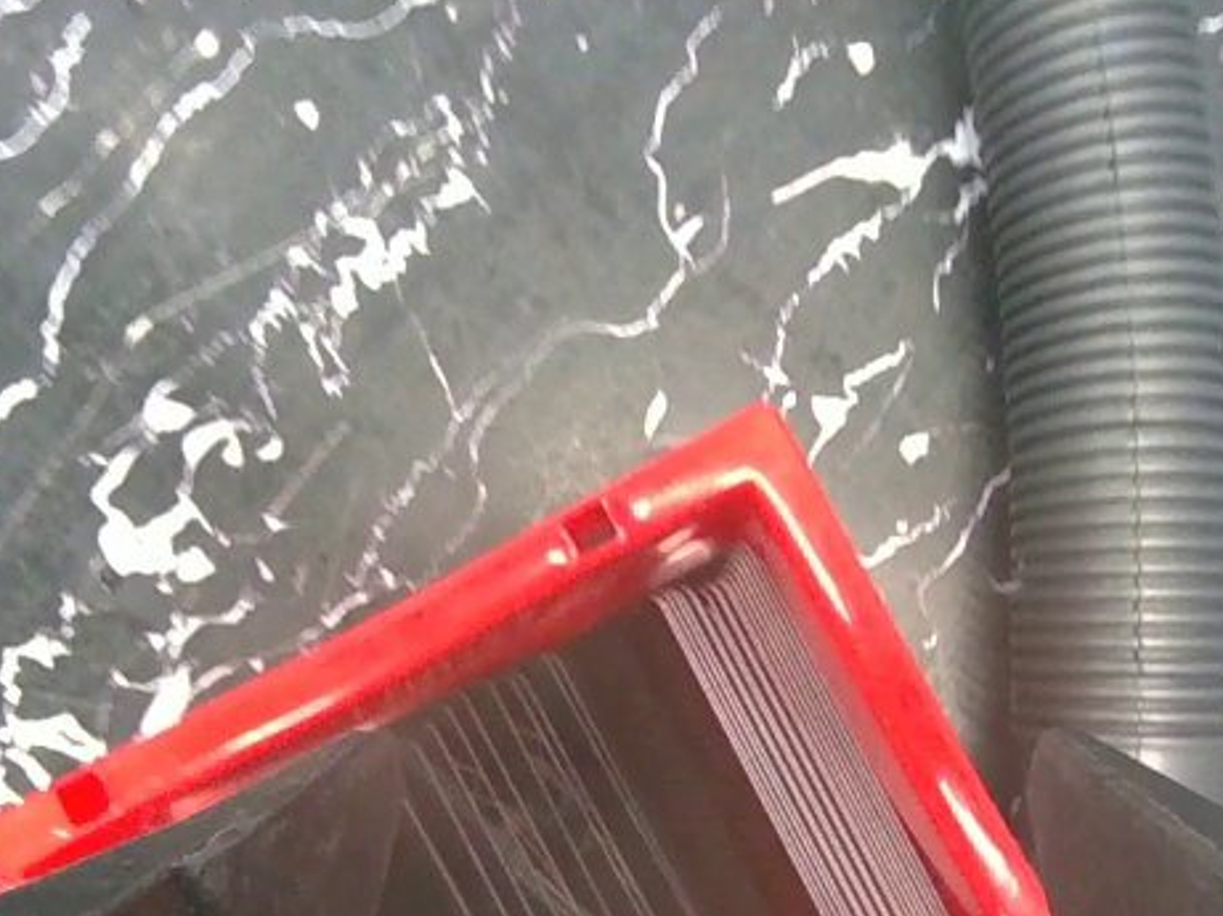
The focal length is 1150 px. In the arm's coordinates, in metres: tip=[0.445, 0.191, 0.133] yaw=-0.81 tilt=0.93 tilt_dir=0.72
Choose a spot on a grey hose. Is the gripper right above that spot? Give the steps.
Grey hose: at (1078, 27)
Going straight down, the gripper lands at: (692, 731)
Error right in the image: about 0.076 m
Error up in the image: about 0.136 m
Image right, in the arm's axes = (cos(yaw), sin(yaw)) = (cos(-0.81), sin(-0.81)) = (0.689, -0.724)
Image up, in the arm's axes = (-sin(yaw), cos(yaw)) = (0.724, 0.689)
Move = error right * image right + error up * image up = 0.076 * (0.689, -0.724) + 0.136 * (0.724, 0.689) = (0.151, 0.039) m
Goal = tip + move = (0.445, 0.191) + (0.151, 0.039) = (0.596, 0.230) m
Distance to move = sqrt(0.151^2 + 0.039^2) = 0.156 m
Lined up (within 0.02 m)? 0.156 >= 0.02, so no
